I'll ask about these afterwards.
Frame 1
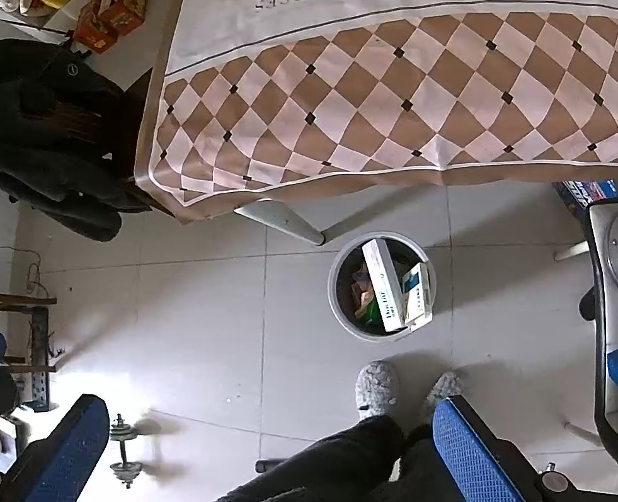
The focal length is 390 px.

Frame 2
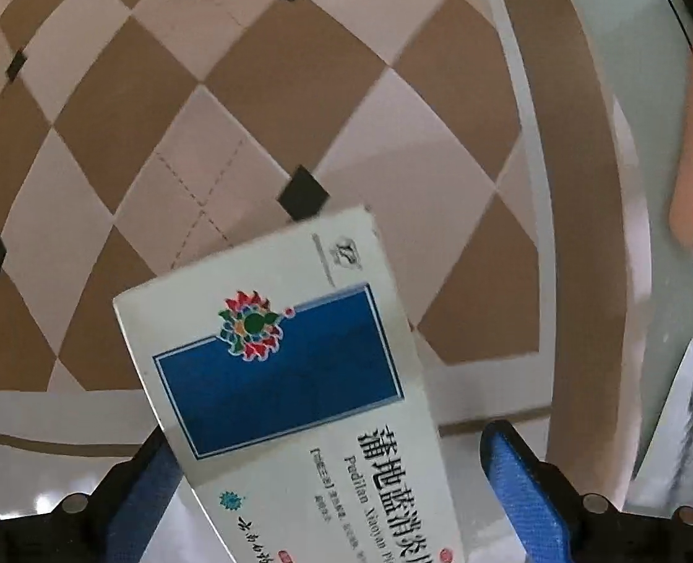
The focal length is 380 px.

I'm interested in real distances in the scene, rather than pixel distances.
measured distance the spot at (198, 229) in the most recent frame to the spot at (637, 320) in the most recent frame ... 166mm
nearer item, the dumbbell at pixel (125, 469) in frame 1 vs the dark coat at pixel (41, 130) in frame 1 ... the dark coat
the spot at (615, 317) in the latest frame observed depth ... 121mm
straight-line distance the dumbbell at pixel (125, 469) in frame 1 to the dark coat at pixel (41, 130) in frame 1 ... 1294mm
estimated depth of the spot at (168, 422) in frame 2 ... 84mm
